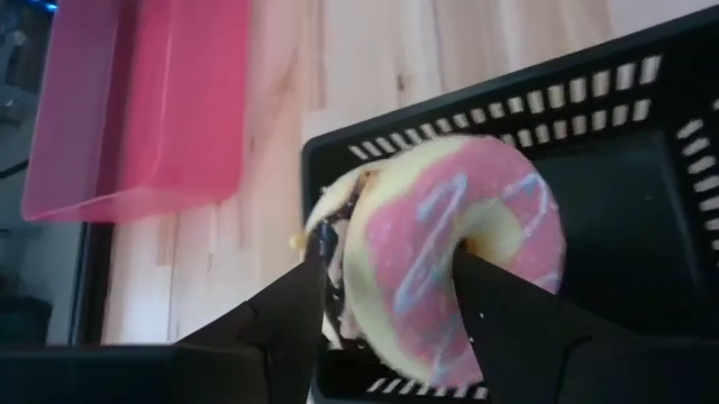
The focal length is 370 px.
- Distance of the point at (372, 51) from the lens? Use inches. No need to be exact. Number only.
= 9
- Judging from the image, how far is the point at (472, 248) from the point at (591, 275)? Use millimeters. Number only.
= 75
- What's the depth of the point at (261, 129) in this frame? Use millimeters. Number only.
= 268
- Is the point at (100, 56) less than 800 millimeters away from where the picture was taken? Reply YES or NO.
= YES
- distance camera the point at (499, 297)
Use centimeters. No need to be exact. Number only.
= 8
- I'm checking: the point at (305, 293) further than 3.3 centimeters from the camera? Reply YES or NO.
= YES
